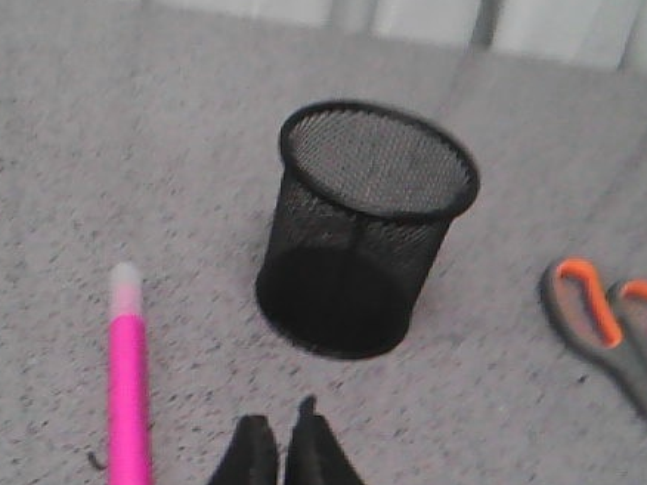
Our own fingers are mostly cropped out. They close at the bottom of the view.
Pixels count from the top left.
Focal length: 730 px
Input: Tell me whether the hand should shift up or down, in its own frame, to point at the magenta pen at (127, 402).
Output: down
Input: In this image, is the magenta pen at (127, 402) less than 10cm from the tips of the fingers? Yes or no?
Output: no
